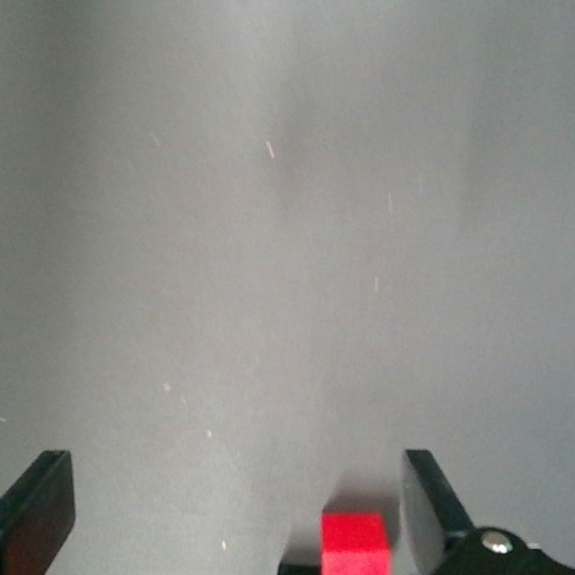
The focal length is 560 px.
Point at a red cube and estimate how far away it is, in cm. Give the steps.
Location: (354, 538)
Edges: (322, 562), (390, 562)
Apparent span = 390 - 322 = 68 px
Real span: about 3.6 cm
Depth = focal length * real span / apparent span = 560 * 3.6 / 68 = 29.6 cm
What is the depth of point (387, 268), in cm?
30.3
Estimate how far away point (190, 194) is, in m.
0.309
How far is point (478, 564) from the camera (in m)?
0.098
